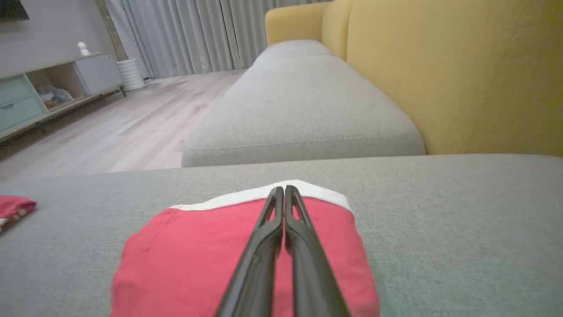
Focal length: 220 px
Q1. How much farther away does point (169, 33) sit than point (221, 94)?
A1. Approximately 0.874 m.

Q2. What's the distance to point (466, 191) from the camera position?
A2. Roughly 0.230 m.

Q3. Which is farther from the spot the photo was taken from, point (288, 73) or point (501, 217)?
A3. I think point (288, 73).

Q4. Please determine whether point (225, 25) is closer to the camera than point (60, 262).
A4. no

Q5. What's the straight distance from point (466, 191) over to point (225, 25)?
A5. Around 3.538 m.

